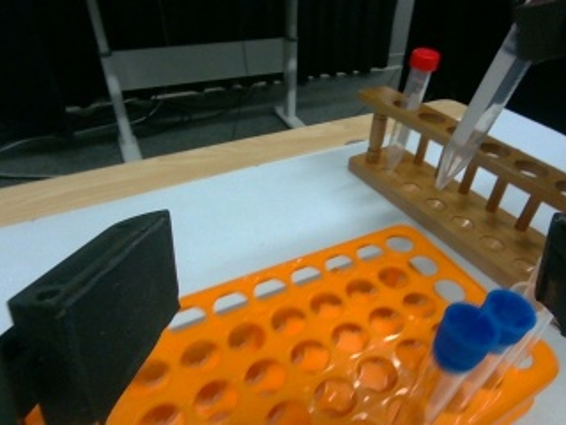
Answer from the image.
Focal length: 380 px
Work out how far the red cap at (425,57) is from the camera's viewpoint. 29.5 cm.
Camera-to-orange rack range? 18.1 cm.
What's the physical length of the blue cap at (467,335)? 2.1 cm.
